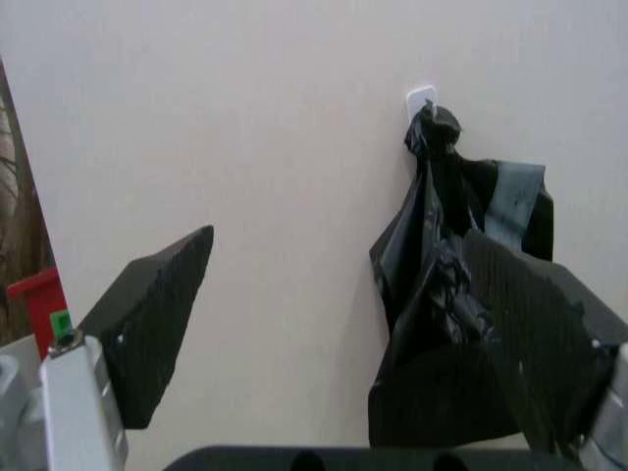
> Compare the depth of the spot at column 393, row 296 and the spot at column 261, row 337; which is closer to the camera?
spot at column 393, row 296
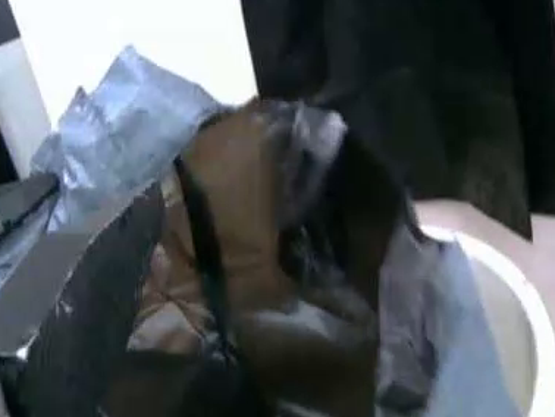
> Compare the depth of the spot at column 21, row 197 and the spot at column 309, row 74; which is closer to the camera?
spot at column 21, row 197
